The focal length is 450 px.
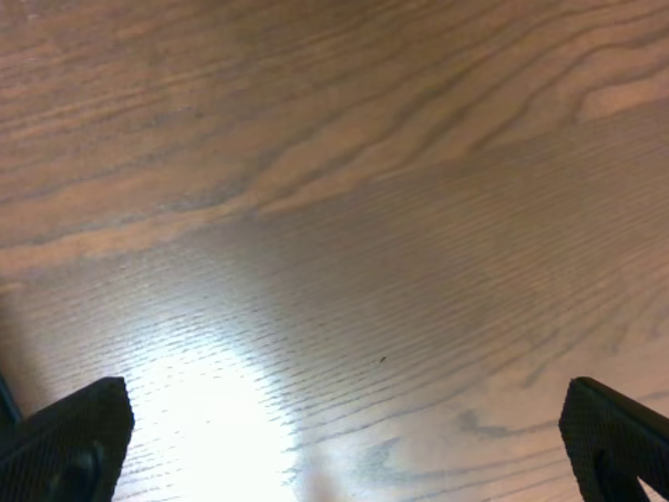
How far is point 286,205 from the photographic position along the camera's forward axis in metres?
0.28

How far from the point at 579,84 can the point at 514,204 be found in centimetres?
8.9

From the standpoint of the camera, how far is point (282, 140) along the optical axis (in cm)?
27.1

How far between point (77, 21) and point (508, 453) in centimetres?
40.0

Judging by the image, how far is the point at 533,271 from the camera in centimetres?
31.5

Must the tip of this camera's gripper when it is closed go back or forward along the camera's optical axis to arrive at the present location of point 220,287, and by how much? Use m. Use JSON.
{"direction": "forward", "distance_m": 0.187}

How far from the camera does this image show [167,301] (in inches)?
10.93

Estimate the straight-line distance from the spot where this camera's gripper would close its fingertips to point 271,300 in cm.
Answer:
19.8

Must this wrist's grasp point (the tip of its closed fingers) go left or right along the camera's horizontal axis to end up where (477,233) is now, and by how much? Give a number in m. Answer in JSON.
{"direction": "right", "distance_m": 0.095}

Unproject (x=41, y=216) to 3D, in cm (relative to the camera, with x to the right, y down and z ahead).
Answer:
(-16.6, -1.9, 25.7)

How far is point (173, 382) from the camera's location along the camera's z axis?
0.944ft

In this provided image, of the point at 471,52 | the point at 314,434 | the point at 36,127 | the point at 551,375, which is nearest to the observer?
the point at 36,127

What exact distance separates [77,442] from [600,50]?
349 millimetres

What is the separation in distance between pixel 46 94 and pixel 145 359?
0.16m

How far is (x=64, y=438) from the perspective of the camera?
75 mm

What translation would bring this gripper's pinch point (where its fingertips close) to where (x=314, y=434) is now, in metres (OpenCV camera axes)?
(-0.015, 0.092, 0.216)

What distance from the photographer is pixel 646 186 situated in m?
0.32

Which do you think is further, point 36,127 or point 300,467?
point 300,467

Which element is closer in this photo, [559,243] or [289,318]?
[289,318]

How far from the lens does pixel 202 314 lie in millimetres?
283

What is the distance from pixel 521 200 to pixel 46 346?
31.4 cm

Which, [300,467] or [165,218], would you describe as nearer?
[165,218]

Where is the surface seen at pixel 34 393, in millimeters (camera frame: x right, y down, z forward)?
(-182, 86, 275)

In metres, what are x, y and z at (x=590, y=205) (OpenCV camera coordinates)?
(0.180, -0.032, 0.313)

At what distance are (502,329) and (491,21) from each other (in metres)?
0.20

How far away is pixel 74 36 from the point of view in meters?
0.24

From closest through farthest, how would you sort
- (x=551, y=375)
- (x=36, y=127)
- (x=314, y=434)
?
(x=36, y=127) → (x=314, y=434) → (x=551, y=375)
